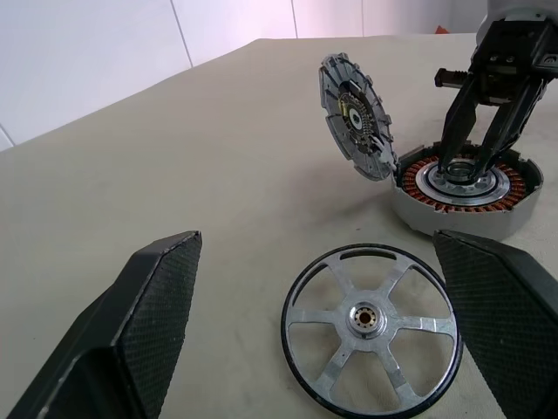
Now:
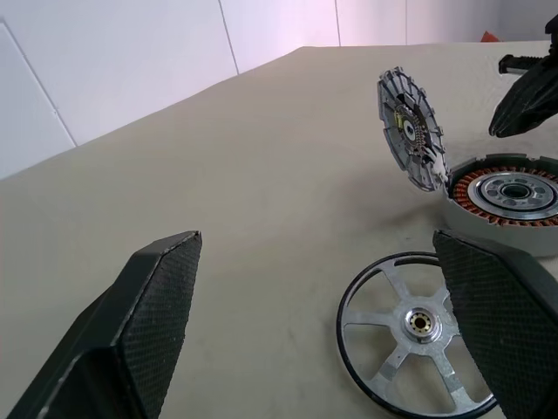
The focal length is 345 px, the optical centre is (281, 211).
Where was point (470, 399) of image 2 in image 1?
[415, 394]
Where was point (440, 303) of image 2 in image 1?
[385, 296]
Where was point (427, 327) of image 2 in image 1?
[372, 322]
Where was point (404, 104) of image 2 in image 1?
[349, 92]
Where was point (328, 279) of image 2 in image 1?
[276, 277]
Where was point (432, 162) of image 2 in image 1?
[380, 151]
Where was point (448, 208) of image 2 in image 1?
[397, 197]
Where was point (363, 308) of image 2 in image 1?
[307, 306]
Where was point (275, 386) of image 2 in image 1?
[217, 394]
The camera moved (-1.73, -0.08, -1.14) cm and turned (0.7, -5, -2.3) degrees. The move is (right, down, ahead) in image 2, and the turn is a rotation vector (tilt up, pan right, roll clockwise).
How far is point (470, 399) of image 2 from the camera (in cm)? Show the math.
Same point in image 1: (415, 394)
Lens distortion: small
Without the rotation = (415, 394) rotated by (-0.7, 5, 2.3) degrees = (444, 413)
Parallax in x = 444 − 470 = -26 px
Pixels from centre = 444 − 281 = 163 px
Depth = (focal length × move right − pixels from centre × move ahead) ÷ parallax = (345 × (-1.73) − 163 × (-1.14)) ÷ (-26) = (-596.85 − (-185.82)) ÷ (-26) = -411.03 ÷ (-26) = 15.8 cm
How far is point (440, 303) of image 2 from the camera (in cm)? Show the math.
Same point in image 1: (385, 296)
Lens distortion: small
Without the rotation = (385, 296) rotated by (-0.7, 5, 2.3) degrees = (415, 308)
Parallax in x = 415 − 440 = -25 px
Pixels from centre = 415 − 281 = 134 px
Depth = (focal length × move right − pixels from centre × move ahead) ÷ parallax = (345 × (-1.73) − 134 × (-1.14)) ÷ (-25) = (-596.85 − (-152.76)) ÷ (-25) = -444.09 ÷ (-25) = 17.8 cm
